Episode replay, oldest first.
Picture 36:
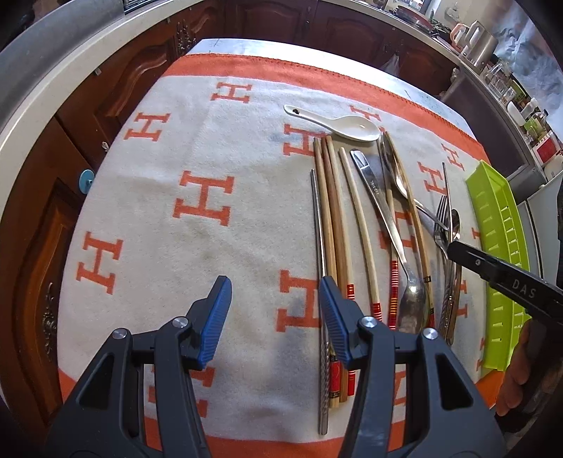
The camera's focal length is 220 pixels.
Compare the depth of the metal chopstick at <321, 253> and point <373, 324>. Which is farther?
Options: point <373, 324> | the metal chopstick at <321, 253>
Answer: the metal chopstick at <321, 253>
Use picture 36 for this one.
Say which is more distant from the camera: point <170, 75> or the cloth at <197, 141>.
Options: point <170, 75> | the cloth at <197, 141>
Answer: point <170, 75>
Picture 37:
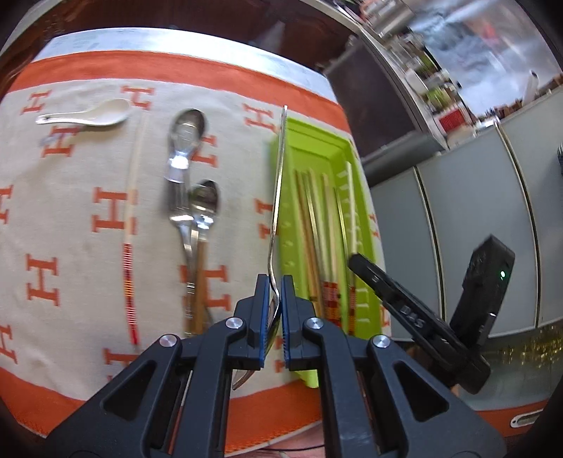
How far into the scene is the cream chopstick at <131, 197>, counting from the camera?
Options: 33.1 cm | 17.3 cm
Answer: 17.3 cm
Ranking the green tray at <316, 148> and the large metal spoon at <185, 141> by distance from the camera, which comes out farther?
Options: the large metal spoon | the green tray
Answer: the green tray
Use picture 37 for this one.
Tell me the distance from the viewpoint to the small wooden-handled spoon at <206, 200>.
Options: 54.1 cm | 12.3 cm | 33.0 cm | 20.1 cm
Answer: 20.1 cm
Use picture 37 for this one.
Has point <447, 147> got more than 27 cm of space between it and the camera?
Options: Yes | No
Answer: Yes
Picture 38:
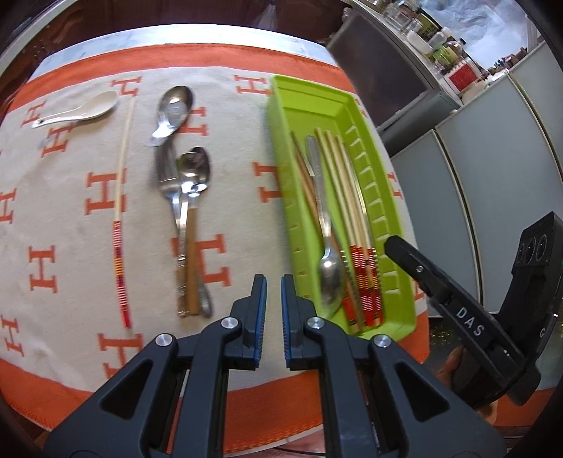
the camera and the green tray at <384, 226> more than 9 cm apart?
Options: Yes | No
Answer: Yes
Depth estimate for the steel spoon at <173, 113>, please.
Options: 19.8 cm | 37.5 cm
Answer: 19.8 cm
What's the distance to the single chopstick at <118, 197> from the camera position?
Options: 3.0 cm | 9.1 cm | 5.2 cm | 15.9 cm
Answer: 15.9 cm
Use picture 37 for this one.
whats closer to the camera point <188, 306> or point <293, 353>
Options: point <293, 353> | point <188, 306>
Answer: point <293, 353>
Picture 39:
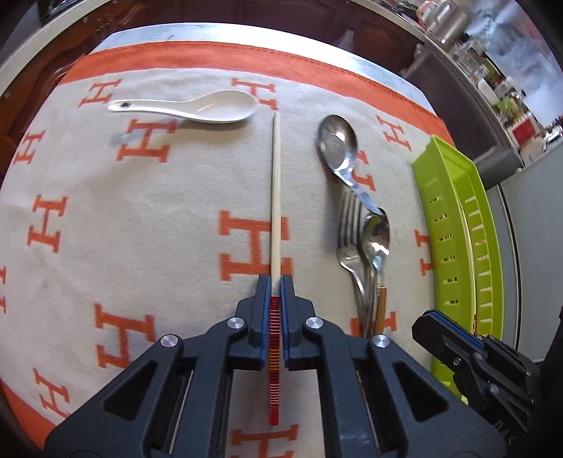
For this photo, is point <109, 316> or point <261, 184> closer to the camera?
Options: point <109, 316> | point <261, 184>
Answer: point <109, 316>
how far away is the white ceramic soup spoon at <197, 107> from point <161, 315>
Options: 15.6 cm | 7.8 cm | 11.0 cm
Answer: 15.6 cm
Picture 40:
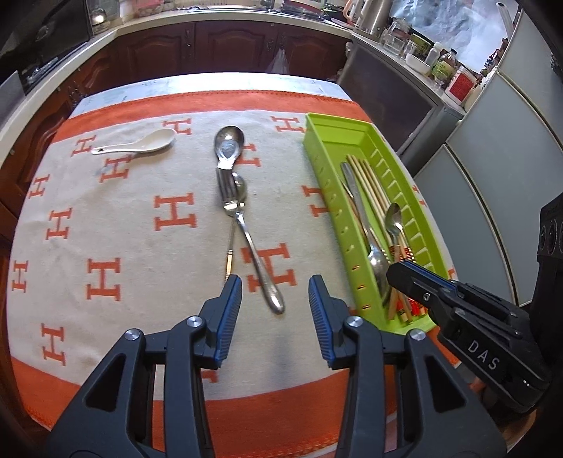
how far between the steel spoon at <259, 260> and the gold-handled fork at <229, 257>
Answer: 2.9 cm
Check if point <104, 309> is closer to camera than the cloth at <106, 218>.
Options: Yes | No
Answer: Yes
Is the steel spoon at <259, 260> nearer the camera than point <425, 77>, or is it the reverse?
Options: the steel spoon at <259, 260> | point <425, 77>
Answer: the steel spoon at <259, 260>
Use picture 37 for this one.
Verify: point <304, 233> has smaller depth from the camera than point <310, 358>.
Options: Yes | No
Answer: No
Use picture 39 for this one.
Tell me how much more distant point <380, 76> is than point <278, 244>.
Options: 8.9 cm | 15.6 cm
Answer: 15.6 cm
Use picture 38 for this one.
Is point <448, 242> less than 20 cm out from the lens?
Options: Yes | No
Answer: No
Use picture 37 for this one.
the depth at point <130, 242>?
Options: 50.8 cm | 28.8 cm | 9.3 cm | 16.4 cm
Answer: 16.4 cm
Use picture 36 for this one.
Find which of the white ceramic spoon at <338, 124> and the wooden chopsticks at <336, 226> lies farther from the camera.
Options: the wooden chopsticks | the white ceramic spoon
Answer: the white ceramic spoon
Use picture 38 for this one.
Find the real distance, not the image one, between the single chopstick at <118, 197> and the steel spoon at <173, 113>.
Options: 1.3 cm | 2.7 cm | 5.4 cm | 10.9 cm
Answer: 10.9 cm
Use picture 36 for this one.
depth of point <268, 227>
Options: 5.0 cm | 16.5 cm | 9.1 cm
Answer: 16.5 cm
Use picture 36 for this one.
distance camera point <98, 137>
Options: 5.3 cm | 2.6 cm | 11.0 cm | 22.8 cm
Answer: 22.8 cm
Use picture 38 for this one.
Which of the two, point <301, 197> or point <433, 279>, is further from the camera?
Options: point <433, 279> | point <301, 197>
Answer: point <301, 197>
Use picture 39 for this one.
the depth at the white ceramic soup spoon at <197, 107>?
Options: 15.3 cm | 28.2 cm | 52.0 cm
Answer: 15.3 cm
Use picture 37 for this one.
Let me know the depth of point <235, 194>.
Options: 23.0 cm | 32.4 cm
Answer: 23.0 cm
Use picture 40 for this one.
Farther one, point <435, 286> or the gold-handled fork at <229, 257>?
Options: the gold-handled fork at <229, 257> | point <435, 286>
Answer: the gold-handled fork at <229, 257>
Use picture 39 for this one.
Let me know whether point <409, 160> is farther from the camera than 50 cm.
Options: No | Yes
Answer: No
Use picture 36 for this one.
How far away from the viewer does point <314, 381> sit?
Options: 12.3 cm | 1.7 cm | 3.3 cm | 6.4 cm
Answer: 12.3 cm
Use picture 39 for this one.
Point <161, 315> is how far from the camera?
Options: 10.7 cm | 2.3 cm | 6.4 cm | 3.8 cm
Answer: 10.7 cm
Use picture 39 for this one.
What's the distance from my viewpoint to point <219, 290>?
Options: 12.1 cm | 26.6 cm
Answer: 12.1 cm
